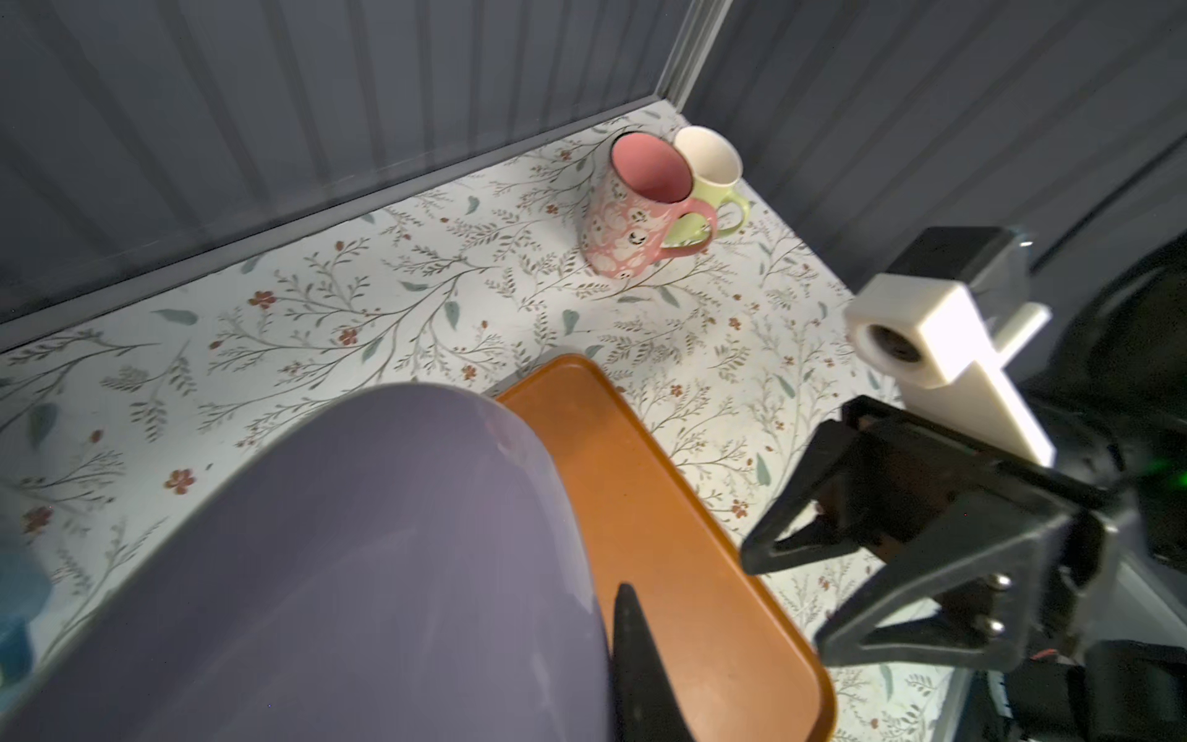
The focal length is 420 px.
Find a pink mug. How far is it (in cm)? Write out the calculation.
Location: (640, 202)
Opposite edges: (585, 221), (693, 181)
Size in pixels = √((693 − 585)² + (221 − 181)²) = 115 px
True size ≈ 11.3 cm
Distance from the camera = focal length × true size ÷ size in pixels = 420 × 11.3 ÷ 115 = 41.3 cm
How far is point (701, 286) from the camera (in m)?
0.518
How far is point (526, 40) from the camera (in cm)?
44.7
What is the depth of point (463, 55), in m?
0.413
